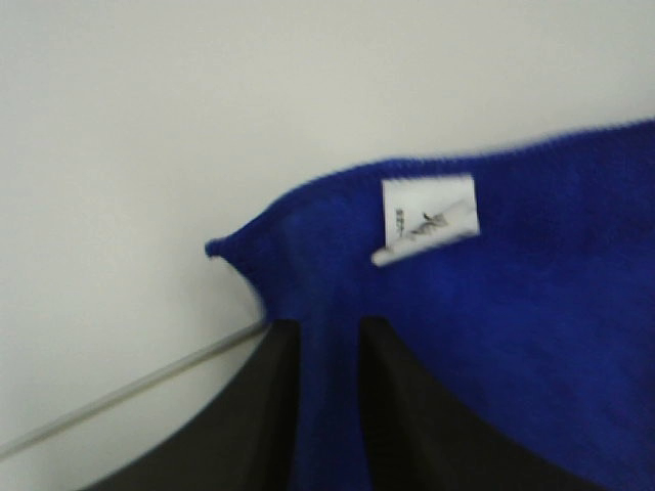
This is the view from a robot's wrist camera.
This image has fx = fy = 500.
- Estimate the camera's range to the point at (310, 45). (in mm)
- Approx. 239mm
- Estimate the camera's range to the point at (294, 72). (in mm)
- Approx. 231mm
- Need depth of the point at (345, 86) from the camera. (in mm)
- Approx. 225mm
- Figure out the depth difference between the point at (17, 73) and the closer point at (214, 408)
(in mm)
- Approx. 157mm
